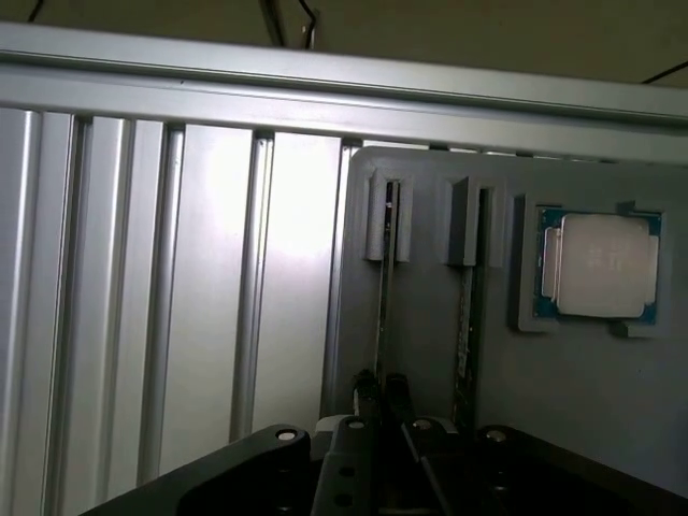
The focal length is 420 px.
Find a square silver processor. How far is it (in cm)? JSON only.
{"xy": [600, 257], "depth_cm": 17.1}
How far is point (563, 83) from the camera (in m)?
0.192
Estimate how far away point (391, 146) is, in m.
0.189
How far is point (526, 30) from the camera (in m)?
1.051
